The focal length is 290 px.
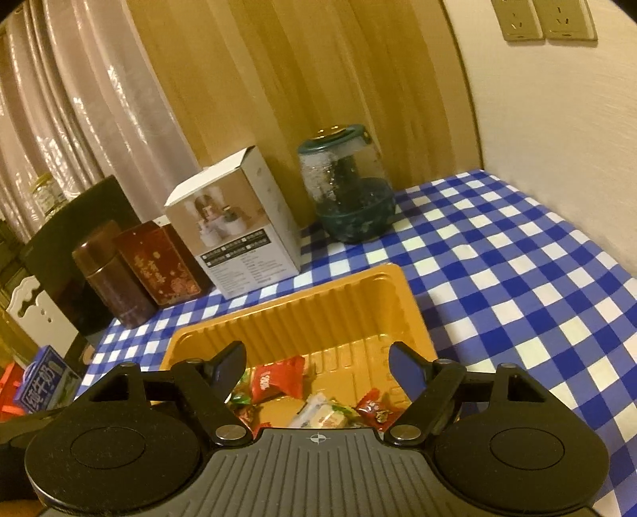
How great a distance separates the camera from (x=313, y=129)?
0.453 meters

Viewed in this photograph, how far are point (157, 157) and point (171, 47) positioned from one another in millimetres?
1022

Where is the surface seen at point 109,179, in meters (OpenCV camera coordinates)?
(-0.664, -0.305, 0.748)

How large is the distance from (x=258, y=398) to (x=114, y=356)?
1.184 feet

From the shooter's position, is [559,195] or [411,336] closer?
[411,336]

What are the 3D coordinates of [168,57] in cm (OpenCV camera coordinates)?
(-24.6, -36.1, 34.9)

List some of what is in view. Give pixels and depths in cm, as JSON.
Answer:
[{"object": "checked counter", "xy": [498, 278], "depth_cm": 29.3}, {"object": "ribbed orange plastic tray", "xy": [307, 314], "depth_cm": 29.9}]

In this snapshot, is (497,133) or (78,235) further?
(78,235)

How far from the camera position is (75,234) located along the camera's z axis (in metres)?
0.589

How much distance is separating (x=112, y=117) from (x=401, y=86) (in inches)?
55.02

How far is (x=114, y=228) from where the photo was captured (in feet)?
1.476

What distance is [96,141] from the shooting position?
3.525 feet

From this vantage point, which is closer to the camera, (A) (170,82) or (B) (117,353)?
(A) (170,82)

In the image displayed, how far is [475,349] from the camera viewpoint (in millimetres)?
243

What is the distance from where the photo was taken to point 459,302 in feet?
0.959

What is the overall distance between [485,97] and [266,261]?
1.526 feet

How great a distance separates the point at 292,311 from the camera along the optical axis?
299 millimetres

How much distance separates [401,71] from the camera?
1.314 ft
